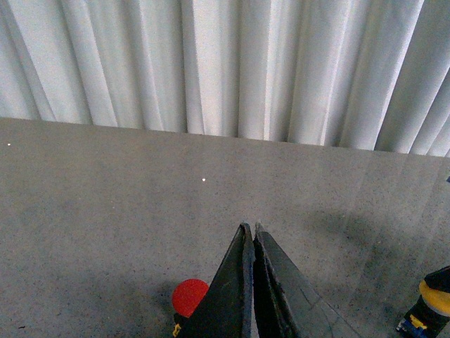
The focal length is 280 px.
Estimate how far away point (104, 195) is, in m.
0.524
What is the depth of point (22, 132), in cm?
77.5
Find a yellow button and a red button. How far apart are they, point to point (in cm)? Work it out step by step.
Yellow button: pixel (436, 296), depth ~ 26.8 cm
Red button: pixel (190, 295), depth ~ 26.2 cm
Gap across the image ~ 23.6 cm
Depth gap = 26.8 - 26.2 = 0.6 cm
Straight-line distance = sqrt(gap across the image**2 + depth gap**2) = sqrt(23.6**2 + 0.6**2) = 23.6 cm
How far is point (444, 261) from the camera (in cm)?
39.4
